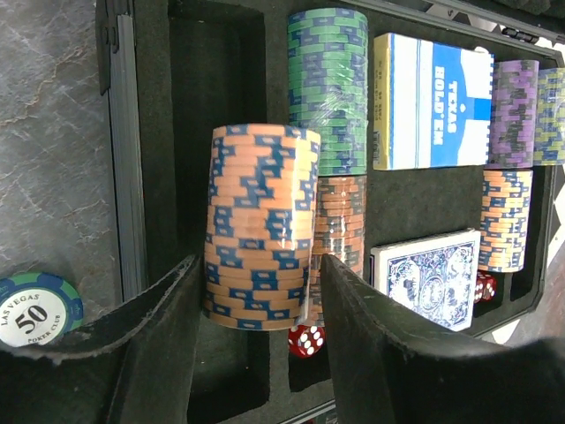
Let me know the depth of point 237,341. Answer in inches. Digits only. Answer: 7.4
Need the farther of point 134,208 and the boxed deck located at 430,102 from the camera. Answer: boxed deck located at 430,102
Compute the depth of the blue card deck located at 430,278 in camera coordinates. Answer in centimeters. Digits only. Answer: 22.4
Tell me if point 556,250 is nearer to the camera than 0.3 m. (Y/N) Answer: N.
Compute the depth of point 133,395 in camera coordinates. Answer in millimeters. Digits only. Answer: 68
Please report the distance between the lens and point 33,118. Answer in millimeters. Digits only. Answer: 155
